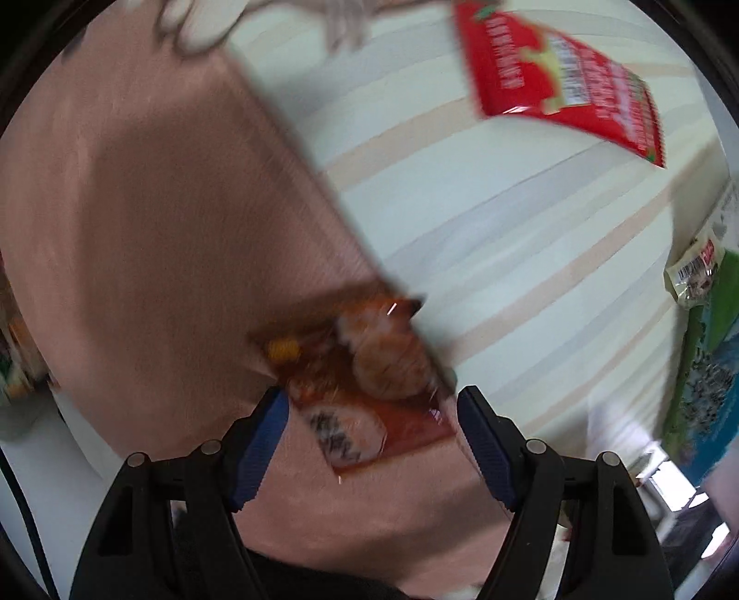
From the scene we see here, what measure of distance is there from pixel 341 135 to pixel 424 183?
0.030 meters

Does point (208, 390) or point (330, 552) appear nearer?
point (208, 390)

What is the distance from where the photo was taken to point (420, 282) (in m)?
0.094

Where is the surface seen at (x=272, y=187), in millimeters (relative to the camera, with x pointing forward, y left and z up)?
(80, 31, 40)

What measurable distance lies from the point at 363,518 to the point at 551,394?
13.4cm

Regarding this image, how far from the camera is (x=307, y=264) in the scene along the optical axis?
0.091m

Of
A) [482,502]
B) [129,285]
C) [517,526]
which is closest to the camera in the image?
[517,526]

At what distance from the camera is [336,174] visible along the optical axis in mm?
78

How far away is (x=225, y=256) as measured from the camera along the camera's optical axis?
0.087 metres

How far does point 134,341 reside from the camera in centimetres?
9.5

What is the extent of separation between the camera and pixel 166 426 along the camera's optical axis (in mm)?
112

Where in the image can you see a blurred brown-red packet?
(365, 379)

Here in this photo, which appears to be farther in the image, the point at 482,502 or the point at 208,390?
the point at 482,502

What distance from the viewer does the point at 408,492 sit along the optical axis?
13.5cm

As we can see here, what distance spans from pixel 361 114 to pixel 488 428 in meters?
0.105

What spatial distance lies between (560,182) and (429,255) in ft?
0.198

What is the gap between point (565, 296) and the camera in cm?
9.8

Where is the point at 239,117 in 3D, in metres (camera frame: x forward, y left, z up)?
(0.068, 0.043, 0.064)
